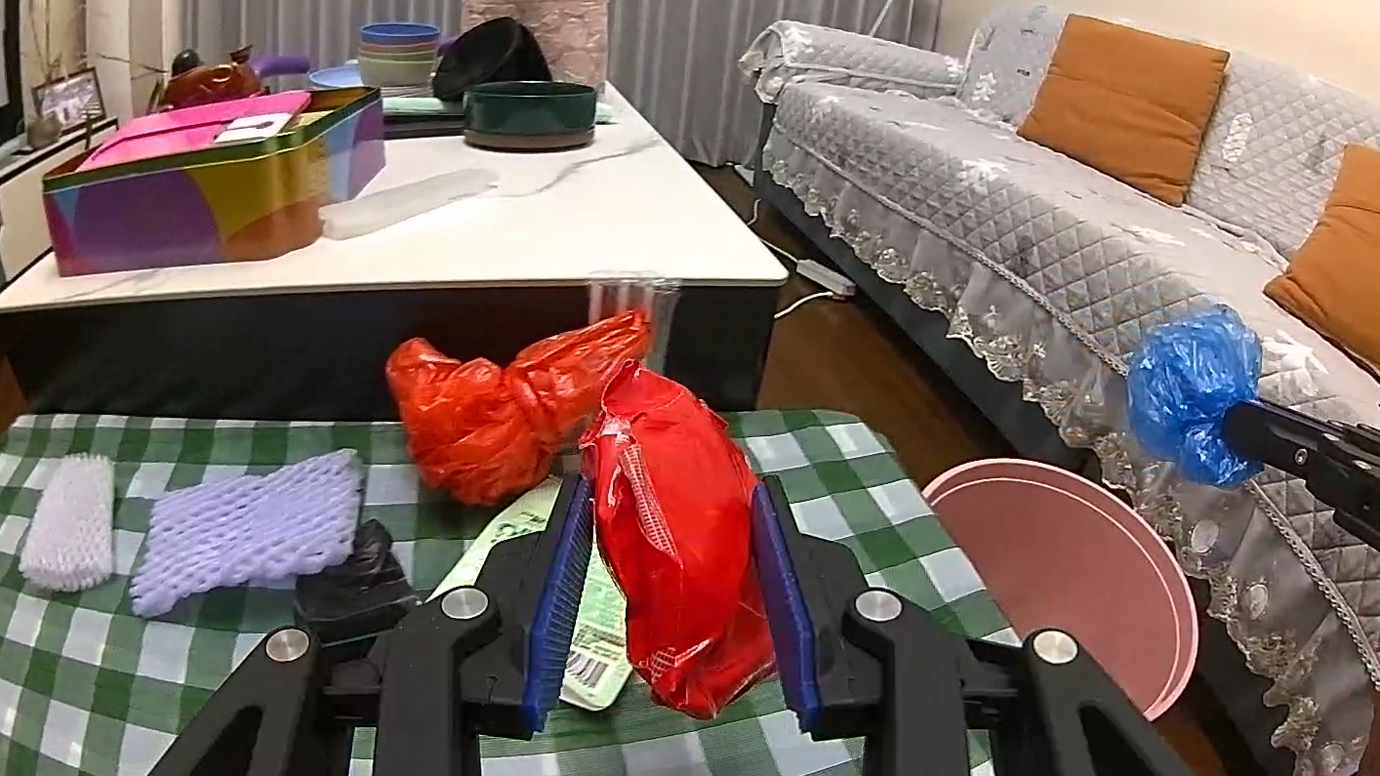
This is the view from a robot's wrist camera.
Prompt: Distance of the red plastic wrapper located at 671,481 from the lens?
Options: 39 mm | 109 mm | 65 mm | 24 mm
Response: 109 mm

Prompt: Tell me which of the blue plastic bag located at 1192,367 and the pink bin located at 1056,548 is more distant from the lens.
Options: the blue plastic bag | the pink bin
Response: the pink bin

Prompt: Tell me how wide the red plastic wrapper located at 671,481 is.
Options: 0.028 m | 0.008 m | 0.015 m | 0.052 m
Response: 0.028 m

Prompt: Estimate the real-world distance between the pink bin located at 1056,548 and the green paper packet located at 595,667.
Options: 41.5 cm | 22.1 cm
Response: 41.5 cm

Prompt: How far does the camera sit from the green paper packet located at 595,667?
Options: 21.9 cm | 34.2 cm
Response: 21.9 cm

